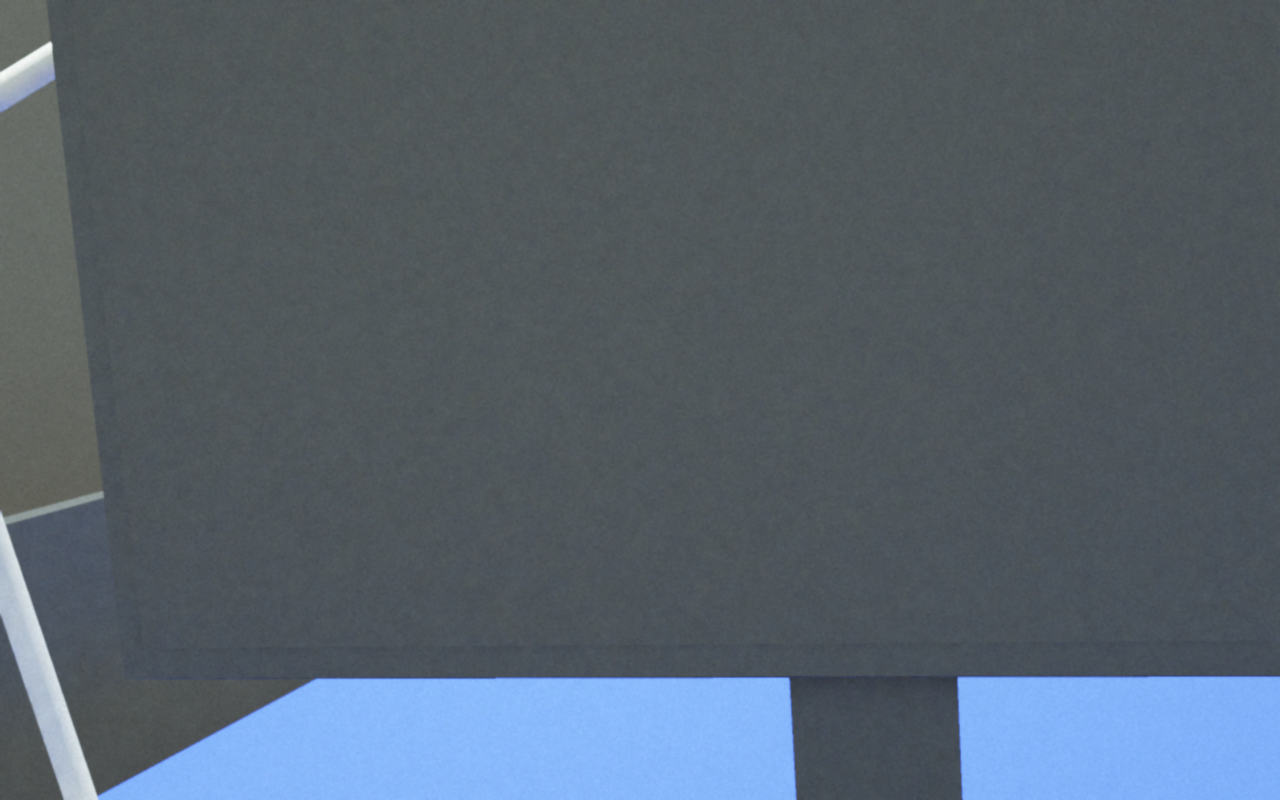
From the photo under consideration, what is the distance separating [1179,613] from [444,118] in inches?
10.98

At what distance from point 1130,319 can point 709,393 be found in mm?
130

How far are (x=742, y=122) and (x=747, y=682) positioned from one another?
0.49 m

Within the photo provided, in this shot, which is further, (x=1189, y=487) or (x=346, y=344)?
(x=346, y=344)

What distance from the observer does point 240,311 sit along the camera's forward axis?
47.5cm

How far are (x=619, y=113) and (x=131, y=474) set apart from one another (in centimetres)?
21.4

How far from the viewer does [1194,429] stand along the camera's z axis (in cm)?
42.1

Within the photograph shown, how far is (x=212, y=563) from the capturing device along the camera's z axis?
0.49 metres

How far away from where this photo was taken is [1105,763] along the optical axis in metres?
0.69

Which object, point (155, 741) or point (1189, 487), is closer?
point (1189, 487)

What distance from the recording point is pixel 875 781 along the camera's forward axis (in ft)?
1.52

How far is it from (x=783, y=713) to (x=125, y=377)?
440mm

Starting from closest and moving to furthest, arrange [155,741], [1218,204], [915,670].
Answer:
[1218,204]
[915,670]
[155,741]

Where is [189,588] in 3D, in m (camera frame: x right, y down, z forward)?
(-0.159, 0.067, 0.493)

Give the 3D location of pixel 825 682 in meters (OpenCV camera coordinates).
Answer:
(0.062, 0.094, 0.464)

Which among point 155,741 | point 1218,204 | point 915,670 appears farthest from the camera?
point 155,741

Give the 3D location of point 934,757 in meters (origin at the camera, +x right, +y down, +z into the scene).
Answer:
(0.097, 0.118, 0.460)

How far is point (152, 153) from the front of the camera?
47.4cm

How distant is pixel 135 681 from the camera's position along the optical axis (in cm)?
90.7

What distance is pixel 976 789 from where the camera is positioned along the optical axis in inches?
26.35

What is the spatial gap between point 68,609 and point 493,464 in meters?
0.51

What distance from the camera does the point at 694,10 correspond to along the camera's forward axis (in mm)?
433

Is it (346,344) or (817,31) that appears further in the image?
(346,344)
